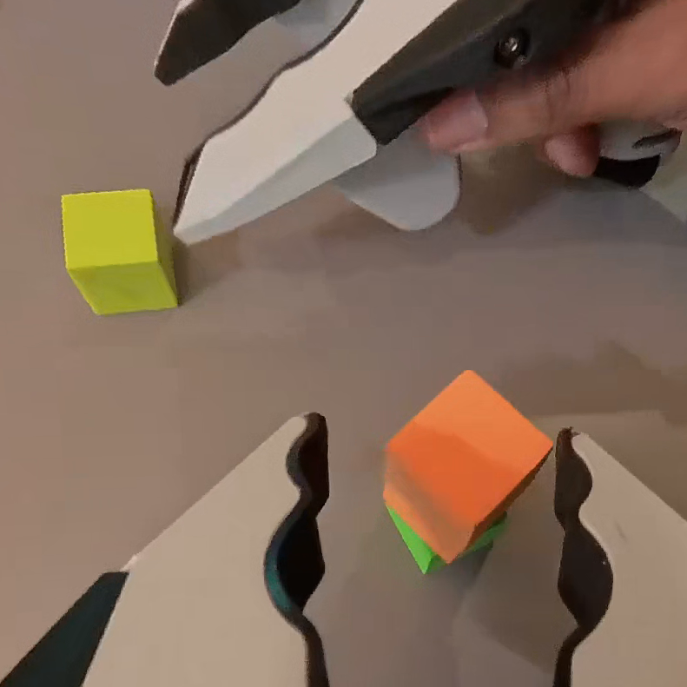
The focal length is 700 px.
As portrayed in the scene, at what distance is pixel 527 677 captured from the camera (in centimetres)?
18.3

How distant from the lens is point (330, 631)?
0.633 feet

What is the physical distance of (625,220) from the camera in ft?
0.86

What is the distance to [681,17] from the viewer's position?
18.5 centimetres

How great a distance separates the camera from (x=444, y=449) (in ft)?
0.49

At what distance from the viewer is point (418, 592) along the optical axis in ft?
0.65

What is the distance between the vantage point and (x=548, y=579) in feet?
0.65

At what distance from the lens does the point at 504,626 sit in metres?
0.19
